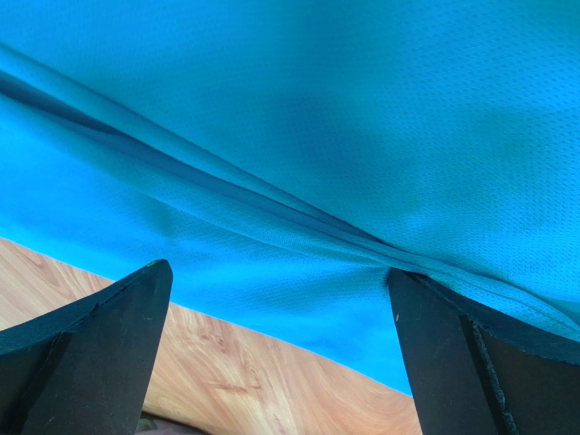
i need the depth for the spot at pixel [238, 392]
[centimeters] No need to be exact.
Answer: 32cm.
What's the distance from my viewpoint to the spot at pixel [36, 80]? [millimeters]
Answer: 123mm.
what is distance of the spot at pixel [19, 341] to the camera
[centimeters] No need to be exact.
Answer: 7cm.
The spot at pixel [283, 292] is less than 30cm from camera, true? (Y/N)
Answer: Y.
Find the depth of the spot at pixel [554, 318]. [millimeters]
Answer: 136mm.
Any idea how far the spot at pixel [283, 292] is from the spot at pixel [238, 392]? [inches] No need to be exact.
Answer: 8in.
